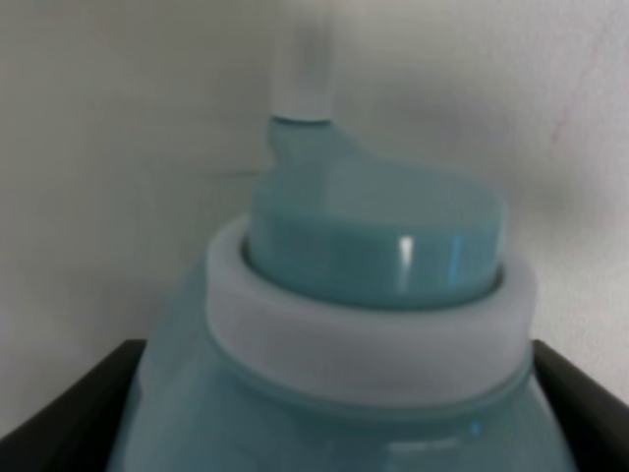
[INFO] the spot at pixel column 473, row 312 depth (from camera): 13.0 centimetres.
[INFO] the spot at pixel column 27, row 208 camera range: 13.1 centimetres.
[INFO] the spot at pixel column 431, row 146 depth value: 11.8 centimetres.
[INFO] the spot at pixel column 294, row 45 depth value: 11.5 centimetres.
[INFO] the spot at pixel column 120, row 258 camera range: 13.3 centimetres.
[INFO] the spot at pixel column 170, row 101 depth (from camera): 12.1 centimetres.
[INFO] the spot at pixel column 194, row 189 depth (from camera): 12.6 centimetres.
